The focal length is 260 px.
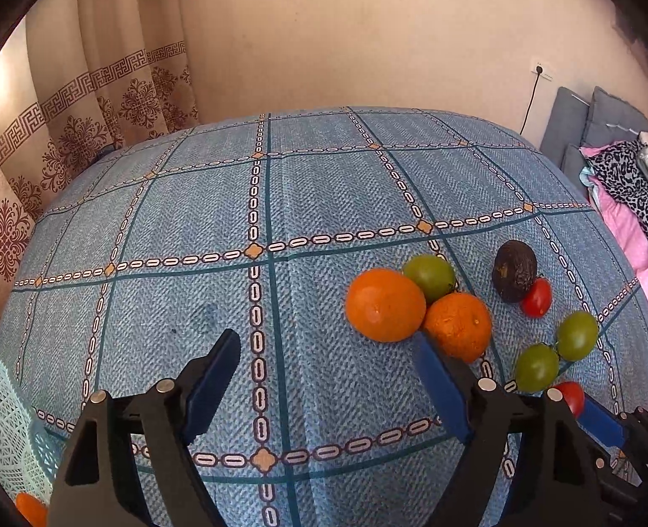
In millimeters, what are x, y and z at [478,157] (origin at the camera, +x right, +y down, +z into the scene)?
(186, -128, 254)

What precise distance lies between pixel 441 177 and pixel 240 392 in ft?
0.801

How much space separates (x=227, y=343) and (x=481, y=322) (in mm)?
118

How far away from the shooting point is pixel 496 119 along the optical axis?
0.892 m

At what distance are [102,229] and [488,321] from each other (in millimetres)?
318

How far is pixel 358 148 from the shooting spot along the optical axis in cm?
26.1

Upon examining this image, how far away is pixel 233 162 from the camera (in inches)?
9.70

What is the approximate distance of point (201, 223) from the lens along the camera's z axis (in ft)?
0.623

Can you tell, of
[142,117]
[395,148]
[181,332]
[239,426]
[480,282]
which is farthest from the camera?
[142,117]

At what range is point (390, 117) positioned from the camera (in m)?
0.336

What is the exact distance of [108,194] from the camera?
0.222 m

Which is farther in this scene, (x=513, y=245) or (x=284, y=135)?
(x=284, y=135)

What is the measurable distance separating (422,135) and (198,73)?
0.892 m

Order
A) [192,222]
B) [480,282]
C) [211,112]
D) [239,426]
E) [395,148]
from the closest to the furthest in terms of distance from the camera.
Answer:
[239,426] → [480,282] → [192,222] → [395,148] → [211,112]

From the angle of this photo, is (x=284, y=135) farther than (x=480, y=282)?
Yes

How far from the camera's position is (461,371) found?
0.255 ft

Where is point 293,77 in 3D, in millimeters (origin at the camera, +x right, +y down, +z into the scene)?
(-111, -681, 771)

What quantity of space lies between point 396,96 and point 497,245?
3.104 ft

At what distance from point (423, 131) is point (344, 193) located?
192mm

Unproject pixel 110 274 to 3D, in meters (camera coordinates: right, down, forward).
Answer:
(-0.171, 0.009, 0.157)

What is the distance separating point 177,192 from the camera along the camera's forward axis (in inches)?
8.38

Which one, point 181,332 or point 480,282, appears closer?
point 181,332

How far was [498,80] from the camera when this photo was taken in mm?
738
